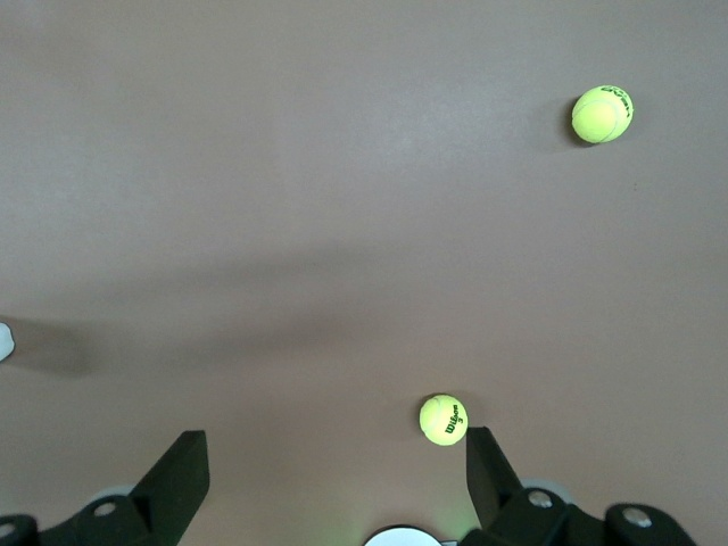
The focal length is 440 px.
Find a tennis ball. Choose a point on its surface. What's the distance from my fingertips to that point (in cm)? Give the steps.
Where the fingertips would meet: at (337, 435), depth ≈ 16.4 cm
Tennis ball: at (603, 113), depth ≈ 52.2 cm
Forward = object depth - fingertip depth = 52.2 - 16.4 = 35.8 cm
Right of the fingertips ≈ 29.4 cm
Down from the fingertips ≈ -25.3 cm
Straight-line distance = √(forward² + right² + down²) = √(35.8² + 29.4² + (-25.3)²) = 52.8 cm
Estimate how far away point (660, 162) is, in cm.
58.2
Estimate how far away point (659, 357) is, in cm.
64.1
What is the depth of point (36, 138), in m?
0.59
